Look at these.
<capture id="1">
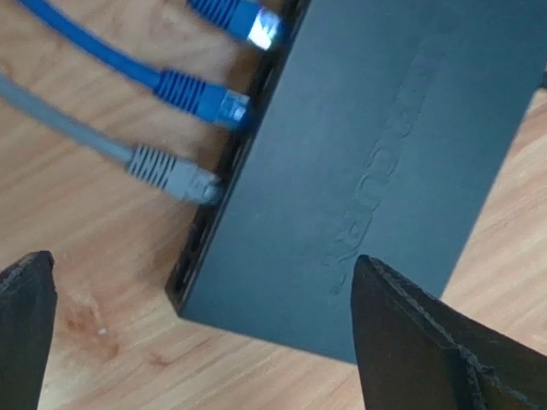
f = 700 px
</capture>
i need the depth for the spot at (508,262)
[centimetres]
Roughly 32.0 centimeters
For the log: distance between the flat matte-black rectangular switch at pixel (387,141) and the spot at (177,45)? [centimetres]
Roughly 8.2 centimeters
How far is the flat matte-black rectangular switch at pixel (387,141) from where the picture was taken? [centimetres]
Roughly 25.2 centimeters
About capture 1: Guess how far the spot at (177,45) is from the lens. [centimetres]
Roughly 24.1 centimeters
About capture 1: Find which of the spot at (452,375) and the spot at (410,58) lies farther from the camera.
The spot at (410,58)
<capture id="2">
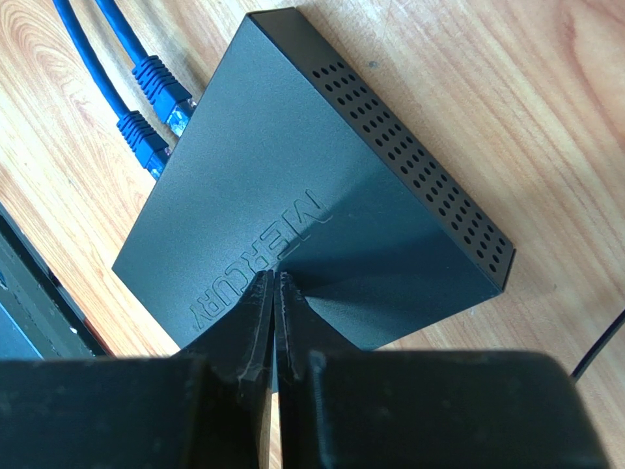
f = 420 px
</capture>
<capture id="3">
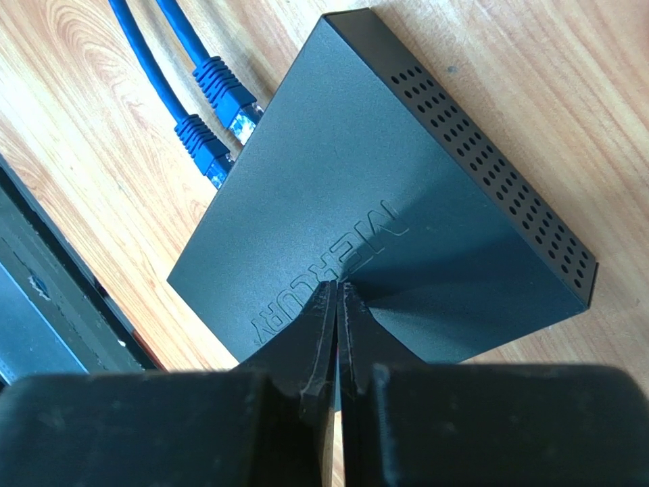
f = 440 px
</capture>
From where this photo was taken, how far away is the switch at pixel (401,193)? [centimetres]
Roughly 11.9 centimeters
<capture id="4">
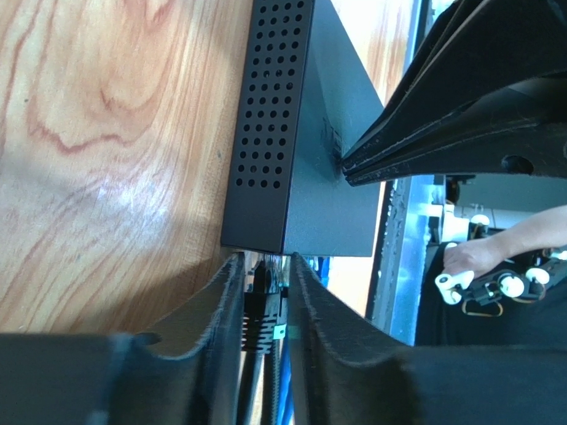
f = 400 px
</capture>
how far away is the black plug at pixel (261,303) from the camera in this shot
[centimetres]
Roughly 14.2 centimeters
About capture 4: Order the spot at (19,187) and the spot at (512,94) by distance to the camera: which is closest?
The spot at (19,187)
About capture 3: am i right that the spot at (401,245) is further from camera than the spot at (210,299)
No
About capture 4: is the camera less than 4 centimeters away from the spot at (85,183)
No
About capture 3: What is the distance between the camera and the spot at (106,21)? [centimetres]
Roughly 19.3 centimeters
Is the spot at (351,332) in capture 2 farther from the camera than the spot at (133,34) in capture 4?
Yes
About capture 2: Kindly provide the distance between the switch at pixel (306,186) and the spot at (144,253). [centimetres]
Roughly 10.2 centimeters
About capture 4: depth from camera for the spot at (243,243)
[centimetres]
Roughly 14.0 centimeters
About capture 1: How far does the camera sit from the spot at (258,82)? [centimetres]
Roughly 24.7 centimeters
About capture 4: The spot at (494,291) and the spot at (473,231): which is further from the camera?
The spot at (473,231)
